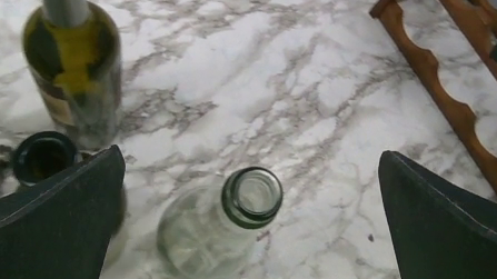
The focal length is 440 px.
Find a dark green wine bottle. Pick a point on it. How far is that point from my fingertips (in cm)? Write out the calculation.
Where the fingertips would meet: at (250, 160), depth ≈ 14.9 cm
Dark green wine bottle: at (70, 38), depth ≈ 31.8 cm
Forward = object depth − fingertip depth = 31.8 − 14.9 = 16.9 cm
Right of the fingertips ≈ -14.0 cm
Down from the fingertips ≈ -6.8 cm
Total distance = √(forward² + right² + down²) = √(16.9² + (-14.0)² + (-6.8)²) = 23.0 cm
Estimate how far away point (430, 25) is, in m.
0.733
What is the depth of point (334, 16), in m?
0.678
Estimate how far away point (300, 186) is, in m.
0.551
